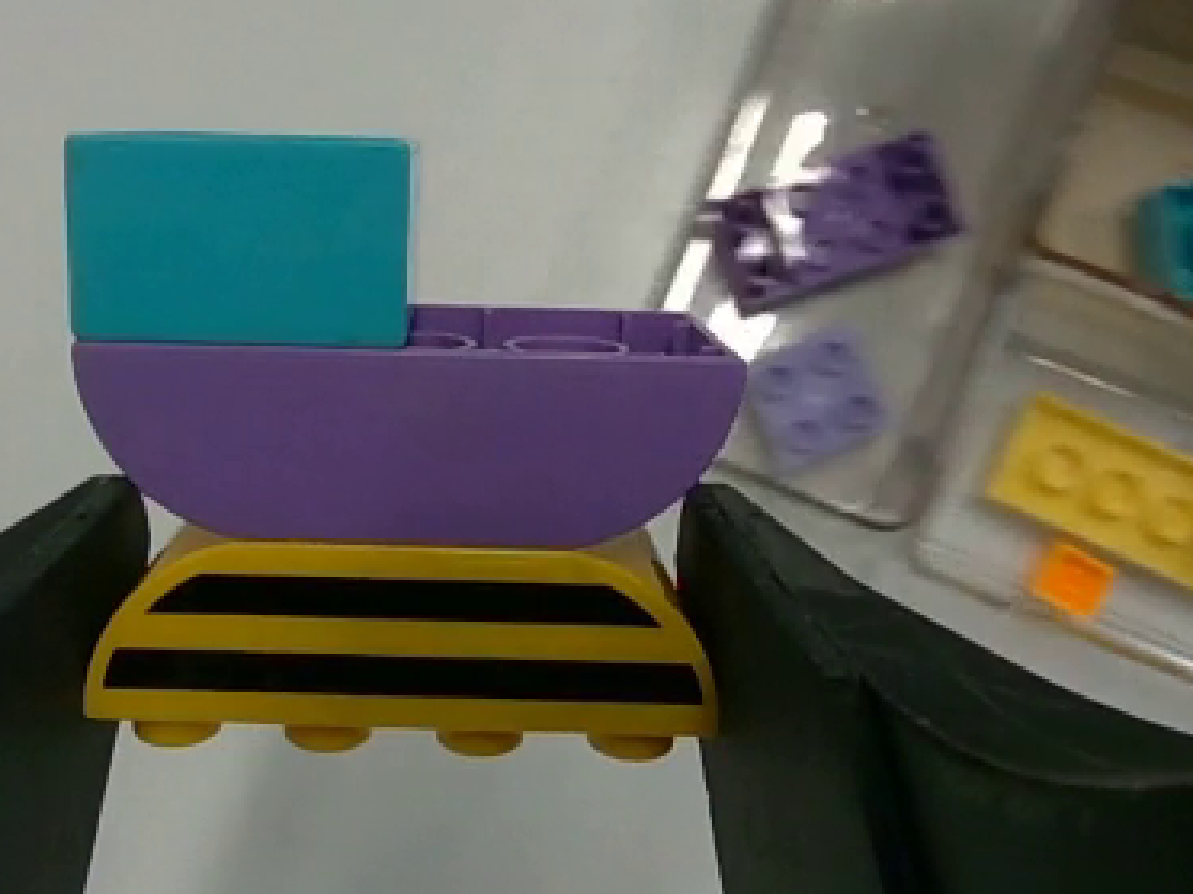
[request] The curved purple brick located at 498,430 is not as close as the lilac brick located at 812,392 to which side edge of the photo, left or right?
[reply] Right.
[request] If this image loads line by line from the bottom up, which of the curved purple brick located at 498,430 or the teal brick located at 206,238 appears on screen first?
[reply] The curved purple brick.
[request] If a tool must reach the teal brick located at 206,238 from the side not facing the lilac brick located at 812,392, is that left or right, from the camera's view?
[reply] Left.
[request] Which way would you flick the curved purple brick located at 498,430, right or left from the camera's view, to widen its gap to the teal brick located at 206,238?
[reply] Right.
